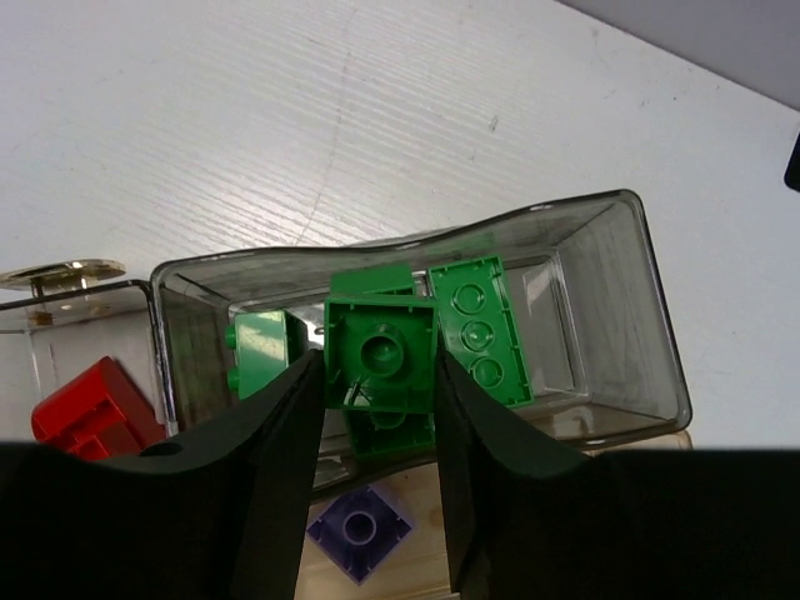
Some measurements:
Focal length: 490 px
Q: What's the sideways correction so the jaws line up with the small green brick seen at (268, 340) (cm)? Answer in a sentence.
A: That's 4.2 cm to the left.
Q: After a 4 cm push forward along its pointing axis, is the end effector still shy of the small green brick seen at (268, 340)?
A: No.
